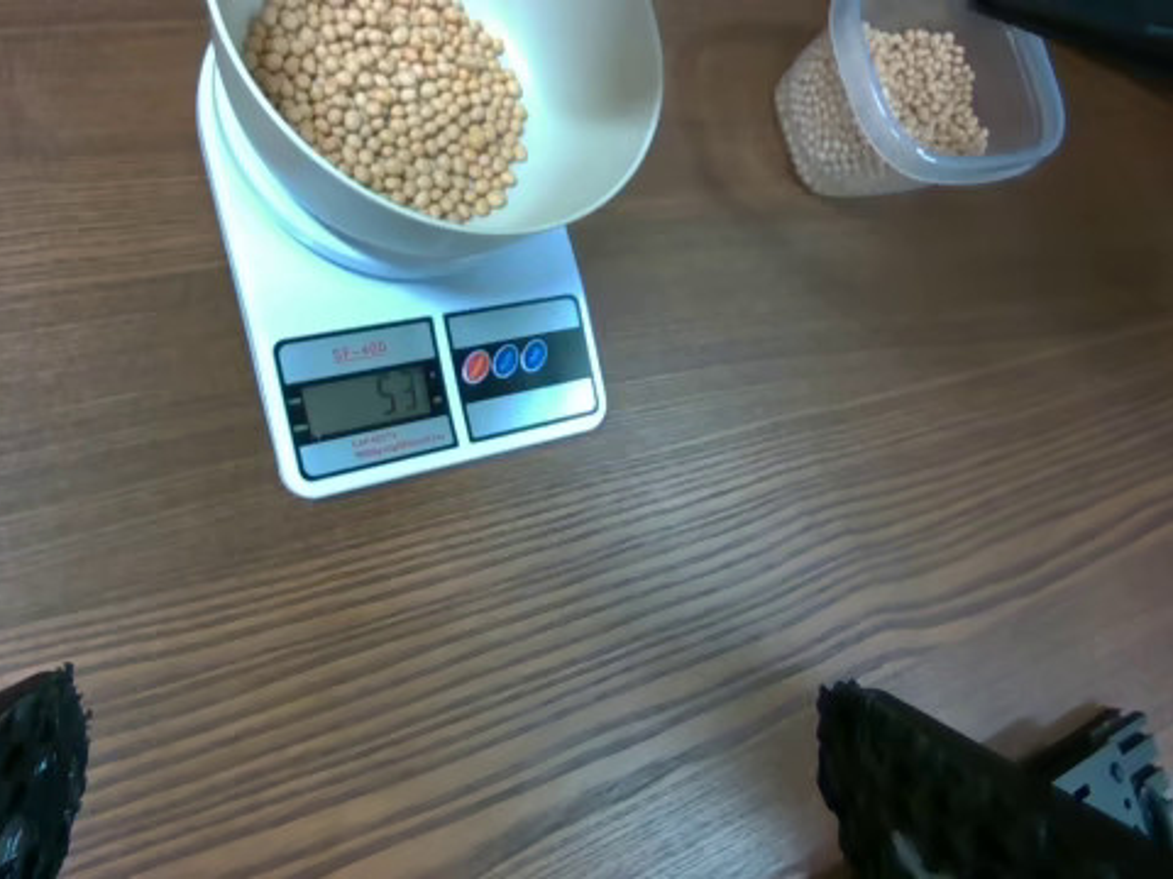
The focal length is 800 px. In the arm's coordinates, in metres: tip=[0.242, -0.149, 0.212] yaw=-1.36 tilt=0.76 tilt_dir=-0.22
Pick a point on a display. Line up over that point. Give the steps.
Display: at (384, 399)
Going straight down, the gripper lands at: (248, 647)
Gap right in the picture ≈ 0.044 m
Gap up in the picture ≈ 0.097 m
Picture right, in the arm's axes = (cos(yaw), sin(yaw)) = (cos(-1.36), sin(-1.36)) = (0.209, -0.978)
Picture up, in the arm's axes = (-sin(yaw), cos(yaw)) = (0.978, 0.209)
Move = gap right × picture right + gap up × picture up = 0.044 × (0.209, -0.978) + 0.097 × (0.978, 0.209) = (0.104, -0.023) m
Target = tip + move = (0.242, -0.149) + (0.104, -0.023) = (0.346, -0.172) m
Length of the move = √(0.104² + (-0.023)²) = 0.107 m
Lined up before the move (within 0.02 m)? 0.107 ≥ 0.02, so no
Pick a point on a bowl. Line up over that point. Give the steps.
Bowl: at (585, 57)
Going straight down, the gripper lands at: (248, 647)
Gap right in the picture ≈ 0.108 m
Gap up in the picture ≈ 0.236 m
Picture right, in the arm's axes = (cos(yaw), sin(yaw)) = (cos(-1.36), sin(-1.36)) = (0.209, -0.978)
Picture up, in the arm's axes = (-sin(yaw), cos(yaw)) = (0.978, 0.209)
Move = gap right × picture right + gap up × picture up = 0.108 × (0.209, -0.978) + 0.236 × (0.978, 0.209) = (0.253, -0.056) m
Target = tip + move = (0.242, -0.149) + (0.253, -0.056) = (0.495, -0.205) m
Length of the move = √(0.253² + (-0.056)²) = 0.259 m
Lined up before the move (within 0.02 m)? 0.259 ≥ 0.02, so no
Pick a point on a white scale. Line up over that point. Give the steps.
White scale: at (428, 374)
Going straight down, the gripper lands at: (248, 647)
Gap right in the picture ≈ 0.062 m
Gap up in the picture ≈ 0.109 m
Picture right, in the arm's axes = (cos(yaw), sin(yaw)) = (cos(-1.36), sin(-1.36)) = (0.209, -0.978)
Picture up, in the arm's axes = (-sin(yaw), cos(yaw)) = (0.978, 0.209)
Move = gap right × picture right + gap up × picture up = 0.062 × (0.209, -0.978) + 0.109 × (0.978, 0.209) = (0.120, -0.038) m
Target = tip + move = (0.242, -0.149) + (0.120, -0.038) = (0.362, -0.187) m
Length of the move = √(0.120² + (-0.038)²) = 0.126 m
Lined up before the move (within 0.02 m)? 0.126 ≥ 0.02, so no
